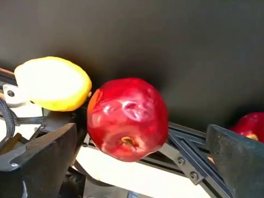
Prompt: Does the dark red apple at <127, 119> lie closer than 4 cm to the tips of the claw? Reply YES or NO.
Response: YES

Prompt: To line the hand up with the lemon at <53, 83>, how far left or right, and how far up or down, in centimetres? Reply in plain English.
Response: Go 7.4 cm left and 1.3 cm up.

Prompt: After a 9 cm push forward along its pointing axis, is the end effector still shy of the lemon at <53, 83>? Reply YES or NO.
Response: NO

